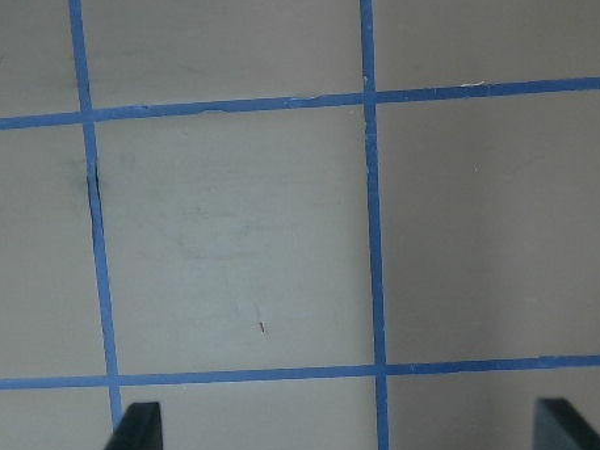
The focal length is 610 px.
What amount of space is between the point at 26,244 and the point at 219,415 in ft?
0.756

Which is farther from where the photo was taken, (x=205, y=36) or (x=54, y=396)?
(x=54, y=396)

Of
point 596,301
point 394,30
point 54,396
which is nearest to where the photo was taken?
point 394,30

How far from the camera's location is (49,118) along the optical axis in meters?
0.517

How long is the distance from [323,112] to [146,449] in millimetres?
404

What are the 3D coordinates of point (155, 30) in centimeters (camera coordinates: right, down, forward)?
(-12.1, -16.3, 50.0)

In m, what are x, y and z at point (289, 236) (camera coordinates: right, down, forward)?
(-0.009, 0.010, 0.528)

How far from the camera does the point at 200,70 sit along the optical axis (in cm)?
50.5

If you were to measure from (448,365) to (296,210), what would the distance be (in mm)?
192

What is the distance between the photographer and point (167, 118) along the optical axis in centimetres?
51.4

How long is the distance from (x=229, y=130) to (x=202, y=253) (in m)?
0.111

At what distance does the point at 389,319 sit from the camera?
538 mm

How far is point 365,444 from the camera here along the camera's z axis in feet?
1.838

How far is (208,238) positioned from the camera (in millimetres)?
531

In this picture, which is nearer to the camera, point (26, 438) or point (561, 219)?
point (561, 219)

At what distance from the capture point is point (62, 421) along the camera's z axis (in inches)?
22.38

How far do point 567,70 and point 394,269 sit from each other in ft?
0.718

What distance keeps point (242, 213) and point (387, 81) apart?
0.546ft

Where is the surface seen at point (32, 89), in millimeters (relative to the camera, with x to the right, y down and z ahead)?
(-229, -116, 513)

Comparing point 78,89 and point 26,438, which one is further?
point 26,438

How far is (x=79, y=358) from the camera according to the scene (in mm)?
556

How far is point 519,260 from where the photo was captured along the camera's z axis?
52.4 centimetres

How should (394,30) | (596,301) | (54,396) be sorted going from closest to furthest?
(394,30) < (596,301) < (54,396)
